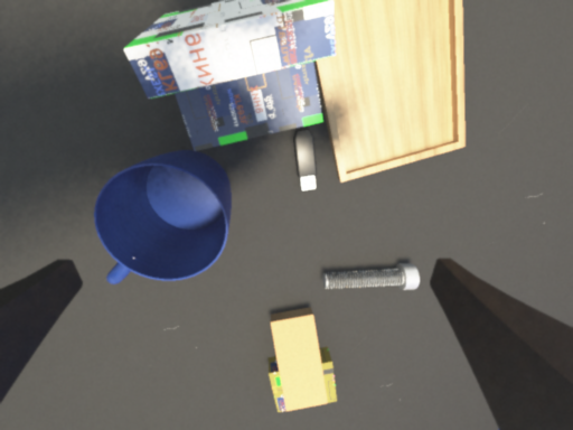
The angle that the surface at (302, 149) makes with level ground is 1°.
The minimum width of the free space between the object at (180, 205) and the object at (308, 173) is 2.2 inches.
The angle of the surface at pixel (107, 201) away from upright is 1°.
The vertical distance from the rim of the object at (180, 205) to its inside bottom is 2.7 inches.
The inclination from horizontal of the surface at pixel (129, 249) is 89°.
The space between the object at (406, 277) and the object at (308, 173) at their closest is 3.3 inches.
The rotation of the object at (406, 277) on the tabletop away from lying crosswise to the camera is 0°.
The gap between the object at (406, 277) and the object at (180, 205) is 4.2 inches.
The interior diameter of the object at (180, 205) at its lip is 2.9 inches.
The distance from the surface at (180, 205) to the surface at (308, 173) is 4.3 inches.
